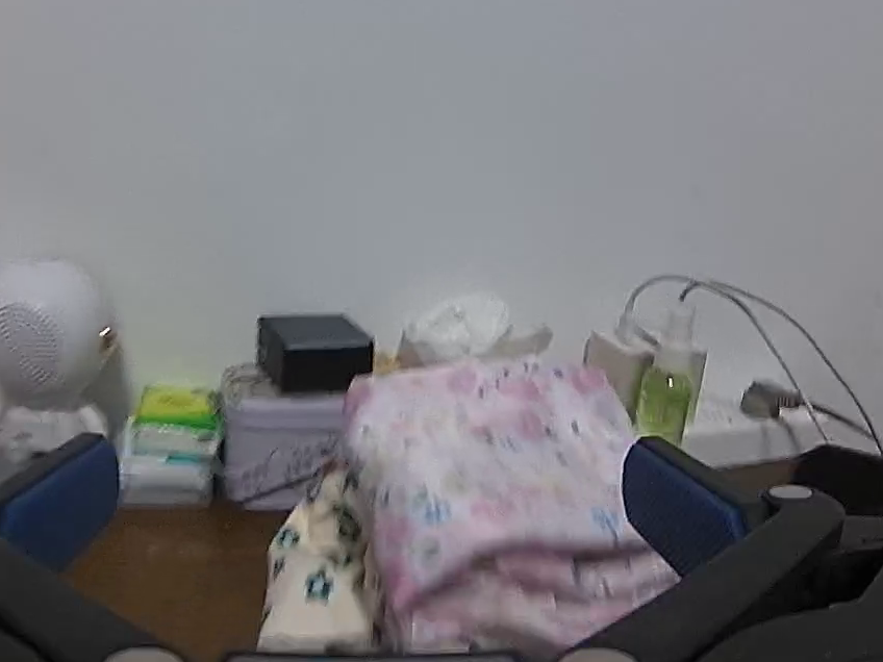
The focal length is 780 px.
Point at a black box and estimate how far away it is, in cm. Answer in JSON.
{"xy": [307, 354], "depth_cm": 42.8}
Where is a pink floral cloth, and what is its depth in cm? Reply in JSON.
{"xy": [486, 467], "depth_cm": 28.0}
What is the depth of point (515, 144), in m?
0.481
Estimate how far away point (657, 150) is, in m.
0.501
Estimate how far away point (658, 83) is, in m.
0.492
